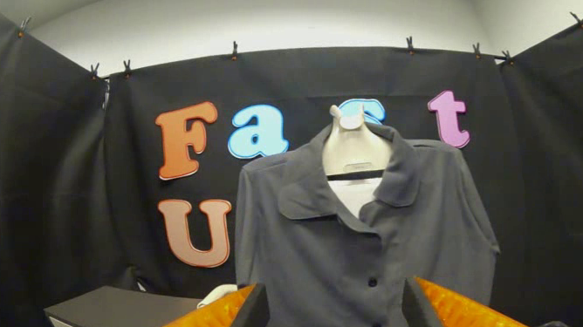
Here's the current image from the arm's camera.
[request] Along the viewing direction, how far away is the surface at column 341, row 159? Tell me briefly.
[reply] Maybe 0.478 meters.
[request] Along the viewing direction, how far away is the white mannequin torso at pixel column 355, row 150? Tell me briefly.
[reply] Maybe 0.480 meters.
[request] Along the viewing direction, how far away is the dark grey short-sleeved button shirt at pixel column 344, row 281? Tell me briefly.
[reply] Maybe 0.403 meters.
[request] Along the viewing direction, how far away is the surface at column 176, row 258? Tell me briefly.
[reply] Maybe 1.107 meters.
[request] Along the viewing direction, how far away is the surface at column 188, row 158? Tell me briefly.
[reply] Maybe 1.144 meters.
[request] Along the viewing direction, how far away is the surface at column 300, row 17? Tell me briefly.
[reply] Maybe 1.312 meters.
[request] Which is the more distant of the surface at column 394, row 177 and the surface at column 561, row 253? Tell me briefly.
[reply] the surface at column 561, row 253
